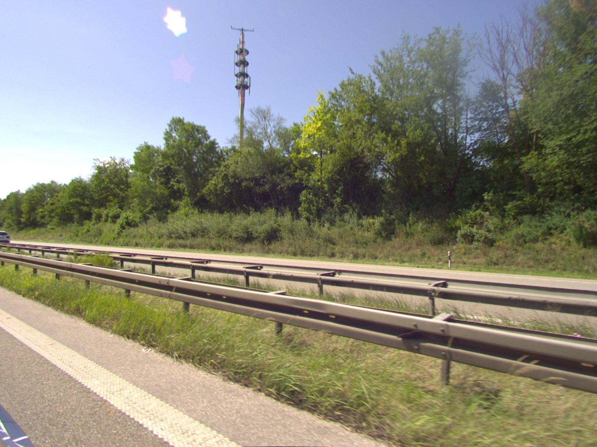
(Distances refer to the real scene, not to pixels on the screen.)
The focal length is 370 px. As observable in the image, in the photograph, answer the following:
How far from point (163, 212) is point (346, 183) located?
3235 centimetres

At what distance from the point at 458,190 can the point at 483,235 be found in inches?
271

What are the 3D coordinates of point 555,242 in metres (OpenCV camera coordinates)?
(15.14, 1.10, 22.57)

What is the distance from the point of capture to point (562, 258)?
21087 millimetres

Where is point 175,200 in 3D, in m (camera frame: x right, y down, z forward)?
(-18.46, -3.27, 54.90)

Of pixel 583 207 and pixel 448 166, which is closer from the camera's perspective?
pixel 583 207

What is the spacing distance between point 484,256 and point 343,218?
1312 cm

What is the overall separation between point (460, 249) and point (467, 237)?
3.21ft

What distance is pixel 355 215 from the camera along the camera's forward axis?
34075 millimetres

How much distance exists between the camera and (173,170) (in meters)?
60.3

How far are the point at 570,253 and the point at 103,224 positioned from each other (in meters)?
68.7

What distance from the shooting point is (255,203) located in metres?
43.6

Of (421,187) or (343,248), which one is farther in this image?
(421,187)

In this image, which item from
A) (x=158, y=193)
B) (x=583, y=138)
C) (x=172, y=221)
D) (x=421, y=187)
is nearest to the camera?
(x=583, y=138)

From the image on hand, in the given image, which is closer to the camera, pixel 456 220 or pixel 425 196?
pixel 456 220

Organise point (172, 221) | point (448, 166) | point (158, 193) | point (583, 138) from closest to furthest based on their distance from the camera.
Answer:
point (583, 138)
point (448, 166)
point (172, 221)
point (158, 193)

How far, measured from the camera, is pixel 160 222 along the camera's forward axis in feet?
177

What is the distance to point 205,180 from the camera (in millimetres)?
50854

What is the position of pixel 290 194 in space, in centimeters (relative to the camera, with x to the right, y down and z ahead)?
(-88, -309, 4077)

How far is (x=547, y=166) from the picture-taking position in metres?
21.4

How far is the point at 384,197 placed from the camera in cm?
3423

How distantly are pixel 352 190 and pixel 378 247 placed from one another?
29.3 ft

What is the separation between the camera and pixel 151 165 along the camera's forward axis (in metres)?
59.2
